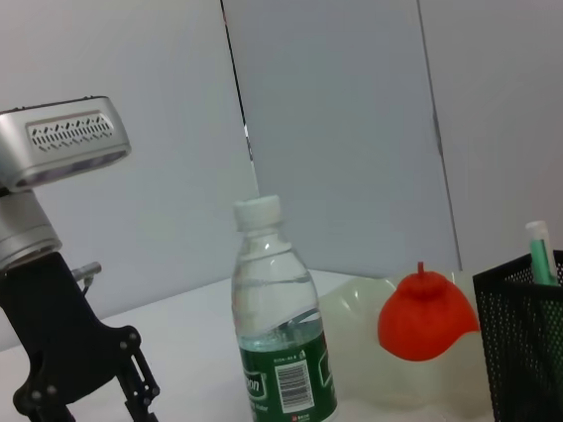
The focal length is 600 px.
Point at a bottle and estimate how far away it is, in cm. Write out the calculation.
Location: (278, 323)
Endpoints: (234, 320), (318, 304)
Apparent size = sqrt((318 - 234)^2 + (320 - 304)^2) = 86 px
True size ≈ 5.7 cm
Depth = focal length * true size / apparent size = 600 * 5.7 / 86 = 39.8 cm
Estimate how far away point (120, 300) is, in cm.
90.2
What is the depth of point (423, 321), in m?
0.497
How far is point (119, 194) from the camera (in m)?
0.906
